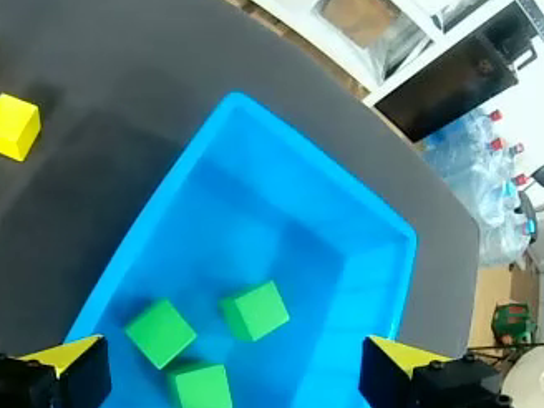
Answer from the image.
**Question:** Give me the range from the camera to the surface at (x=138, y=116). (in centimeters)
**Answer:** 24.7 cm

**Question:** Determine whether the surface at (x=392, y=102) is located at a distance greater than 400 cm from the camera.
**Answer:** No

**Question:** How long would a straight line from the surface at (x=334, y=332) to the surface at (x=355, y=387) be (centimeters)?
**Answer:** 5.7 cm

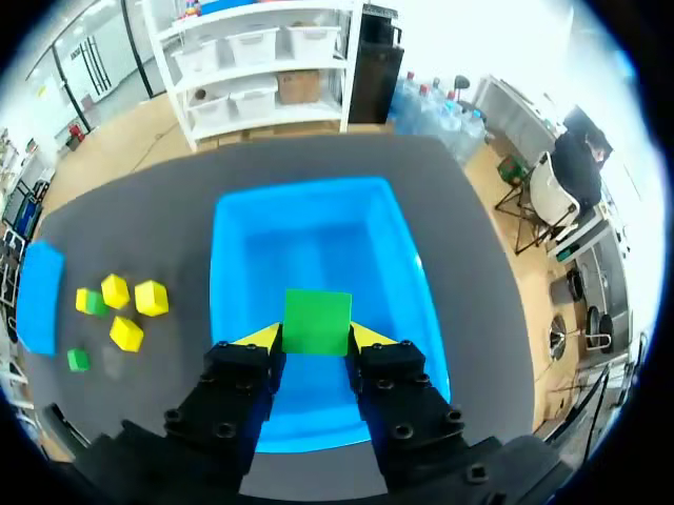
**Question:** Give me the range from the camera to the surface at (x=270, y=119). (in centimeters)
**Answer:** 125.3 cm

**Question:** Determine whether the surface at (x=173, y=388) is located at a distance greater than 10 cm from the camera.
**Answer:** Yes

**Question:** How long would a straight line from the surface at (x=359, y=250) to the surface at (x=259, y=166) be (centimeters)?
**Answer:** 19.7 cm

